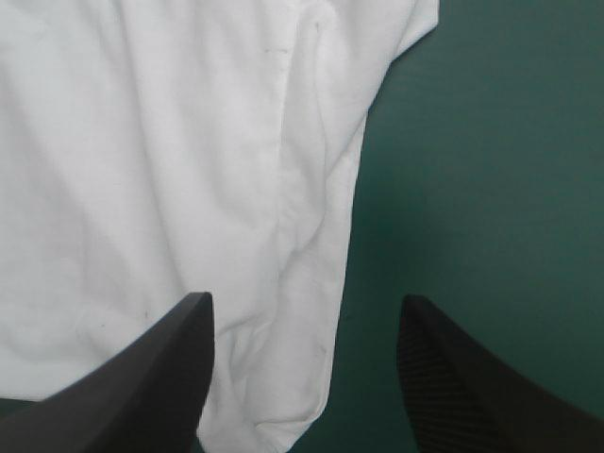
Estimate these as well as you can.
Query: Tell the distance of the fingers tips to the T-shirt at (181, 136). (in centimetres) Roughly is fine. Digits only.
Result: 14
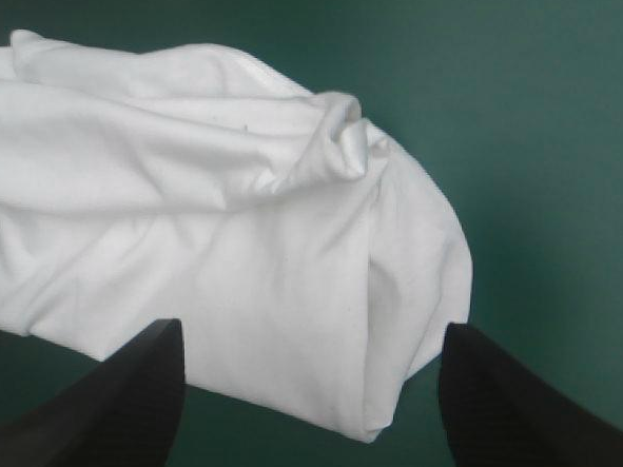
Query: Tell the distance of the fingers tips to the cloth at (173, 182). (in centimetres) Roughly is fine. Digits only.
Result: 14
